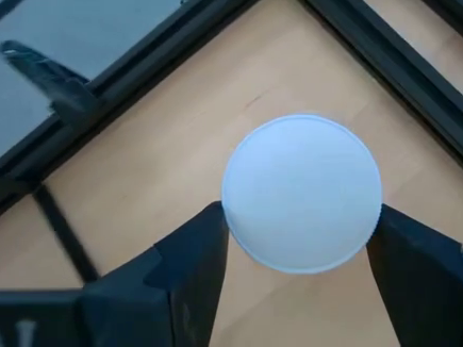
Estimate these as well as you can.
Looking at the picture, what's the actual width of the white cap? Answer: 4.4 centimeters
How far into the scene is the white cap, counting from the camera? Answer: 9.5 centimeters
